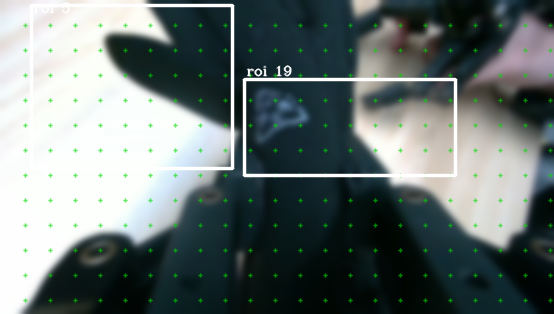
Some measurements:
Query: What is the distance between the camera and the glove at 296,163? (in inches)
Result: 3.5
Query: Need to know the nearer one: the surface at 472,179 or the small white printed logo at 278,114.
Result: small white printed logo at 278,114
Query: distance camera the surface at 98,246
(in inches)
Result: 2.4
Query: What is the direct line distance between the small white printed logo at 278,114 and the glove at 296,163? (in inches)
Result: 0.7
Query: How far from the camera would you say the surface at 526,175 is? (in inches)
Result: 11.5
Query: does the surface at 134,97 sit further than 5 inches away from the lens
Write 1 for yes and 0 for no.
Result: 1
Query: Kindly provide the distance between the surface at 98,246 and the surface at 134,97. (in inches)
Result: 7.8
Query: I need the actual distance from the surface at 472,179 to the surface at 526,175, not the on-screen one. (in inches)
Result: 2.8
